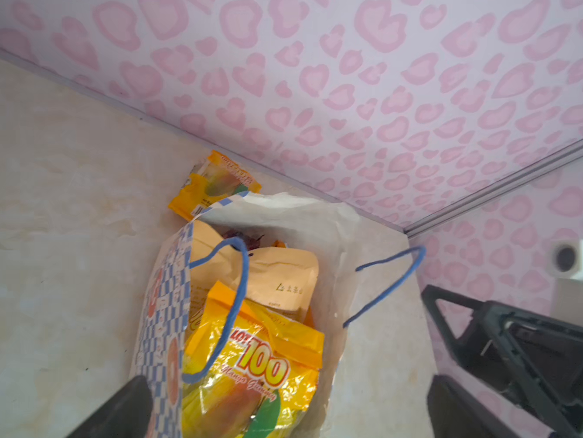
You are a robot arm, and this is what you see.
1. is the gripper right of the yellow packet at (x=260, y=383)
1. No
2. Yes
2.
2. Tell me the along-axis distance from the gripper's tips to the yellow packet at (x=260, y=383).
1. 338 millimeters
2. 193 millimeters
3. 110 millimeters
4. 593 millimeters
3.
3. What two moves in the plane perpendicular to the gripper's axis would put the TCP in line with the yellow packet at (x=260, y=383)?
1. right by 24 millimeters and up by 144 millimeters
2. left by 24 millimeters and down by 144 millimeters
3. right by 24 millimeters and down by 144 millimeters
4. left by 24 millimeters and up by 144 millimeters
2.
